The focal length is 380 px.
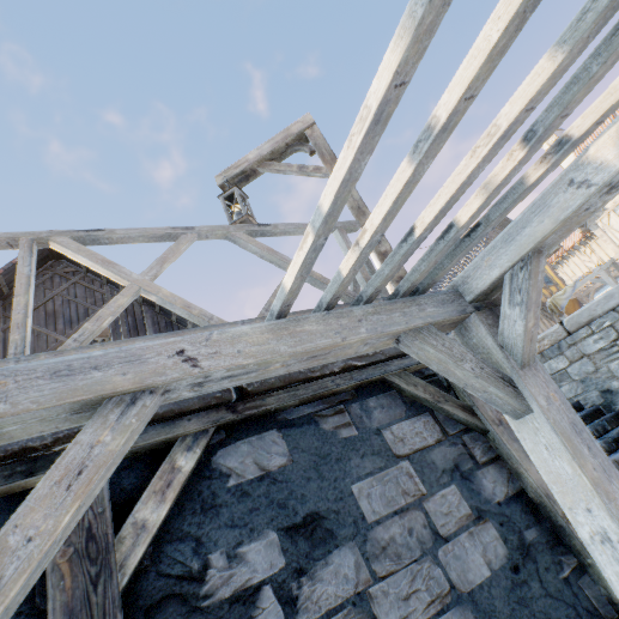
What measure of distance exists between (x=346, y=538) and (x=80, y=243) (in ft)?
8.70

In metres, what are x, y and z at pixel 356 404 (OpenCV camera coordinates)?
(0.35, 0.69, 2.86)

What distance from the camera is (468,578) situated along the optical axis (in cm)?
224

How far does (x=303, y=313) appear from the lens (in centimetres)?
303

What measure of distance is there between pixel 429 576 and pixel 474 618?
28 centimetres

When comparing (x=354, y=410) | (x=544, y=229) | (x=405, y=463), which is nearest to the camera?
(x=544, y=229)

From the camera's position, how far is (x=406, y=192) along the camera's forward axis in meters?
1.43

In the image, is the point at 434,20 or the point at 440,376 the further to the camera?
the point at 440,376

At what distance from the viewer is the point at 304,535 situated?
2.18 meters

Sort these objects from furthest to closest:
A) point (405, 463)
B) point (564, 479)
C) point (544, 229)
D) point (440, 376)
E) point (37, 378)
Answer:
1. point (440, 376)
2. point (405, 463)
3. point (564, 479)
4. point (544, 229)
5. point (37, 378)

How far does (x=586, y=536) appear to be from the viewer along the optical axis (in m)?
2.07

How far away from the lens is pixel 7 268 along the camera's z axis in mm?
7805

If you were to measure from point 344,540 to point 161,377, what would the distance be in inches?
56.5

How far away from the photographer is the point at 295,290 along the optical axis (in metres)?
1.75

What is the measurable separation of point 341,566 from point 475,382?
4.11ft

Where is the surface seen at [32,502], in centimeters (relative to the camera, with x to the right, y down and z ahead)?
(-89, 62, 129)

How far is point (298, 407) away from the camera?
272cm

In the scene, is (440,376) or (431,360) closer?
(431,360)

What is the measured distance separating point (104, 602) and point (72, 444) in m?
0.81

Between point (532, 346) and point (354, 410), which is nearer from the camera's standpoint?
point (532, 346)

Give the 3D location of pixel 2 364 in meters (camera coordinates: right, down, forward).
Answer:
(-1.67, 0.29, 2.16)

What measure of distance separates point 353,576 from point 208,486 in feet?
3.00

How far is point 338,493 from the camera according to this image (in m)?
2.39
